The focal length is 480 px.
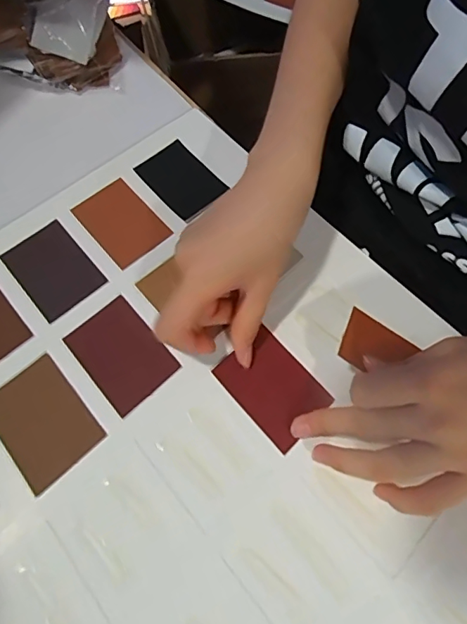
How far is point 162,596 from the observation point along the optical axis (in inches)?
11.24

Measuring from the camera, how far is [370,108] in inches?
13.26

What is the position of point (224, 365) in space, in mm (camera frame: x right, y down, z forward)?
(-6, 29, 330)

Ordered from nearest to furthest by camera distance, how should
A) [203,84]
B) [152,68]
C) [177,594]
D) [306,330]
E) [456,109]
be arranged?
1. [456,109]
2. [177,594]
3. [306,330]
4. [152,68]
5. [203,84]

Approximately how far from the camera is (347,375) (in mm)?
322

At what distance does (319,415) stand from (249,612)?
10.4 centimetres

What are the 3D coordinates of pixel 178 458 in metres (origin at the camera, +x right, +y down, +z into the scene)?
(-0.032, 0.080, 0.309)

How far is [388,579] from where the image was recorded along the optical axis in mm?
297

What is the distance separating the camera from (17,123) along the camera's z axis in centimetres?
40.1

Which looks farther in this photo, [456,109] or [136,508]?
[136,508]

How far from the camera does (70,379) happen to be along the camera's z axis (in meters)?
0.33

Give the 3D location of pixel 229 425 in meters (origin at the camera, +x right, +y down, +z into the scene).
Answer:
(-0.002, 0.064, 0.317)

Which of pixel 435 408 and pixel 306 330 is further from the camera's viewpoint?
pixel 306 330

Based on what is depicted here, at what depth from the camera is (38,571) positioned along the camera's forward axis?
0.29 meters

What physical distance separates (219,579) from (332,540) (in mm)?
66

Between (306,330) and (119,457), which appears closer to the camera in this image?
(119,457)

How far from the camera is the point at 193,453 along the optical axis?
31.1 cm

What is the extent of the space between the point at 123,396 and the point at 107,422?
0.057 feet

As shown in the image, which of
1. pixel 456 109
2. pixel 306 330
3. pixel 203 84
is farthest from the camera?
pixel 203 84

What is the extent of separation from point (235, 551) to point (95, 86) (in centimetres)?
37.8

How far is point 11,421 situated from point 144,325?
0.10 m

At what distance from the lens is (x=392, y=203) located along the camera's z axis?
1.152 feet

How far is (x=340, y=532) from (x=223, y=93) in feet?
2.23
